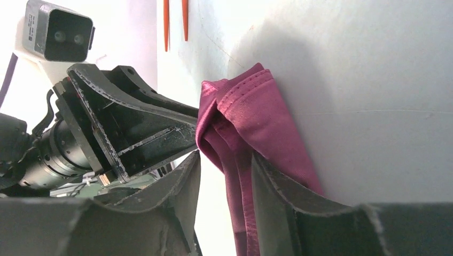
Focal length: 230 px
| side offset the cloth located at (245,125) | 1 centimetre to the right |
